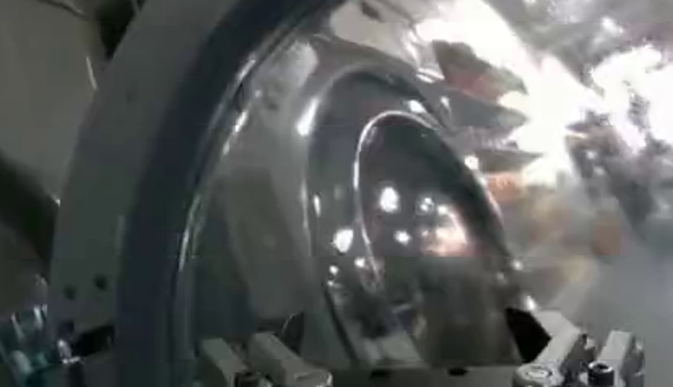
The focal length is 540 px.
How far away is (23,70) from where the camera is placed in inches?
14.95

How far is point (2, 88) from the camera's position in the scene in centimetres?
36.2

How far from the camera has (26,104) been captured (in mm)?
368

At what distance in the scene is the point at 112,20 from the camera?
0.552 metres

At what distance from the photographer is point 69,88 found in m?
0.399

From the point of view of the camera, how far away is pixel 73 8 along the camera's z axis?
435 millimetres
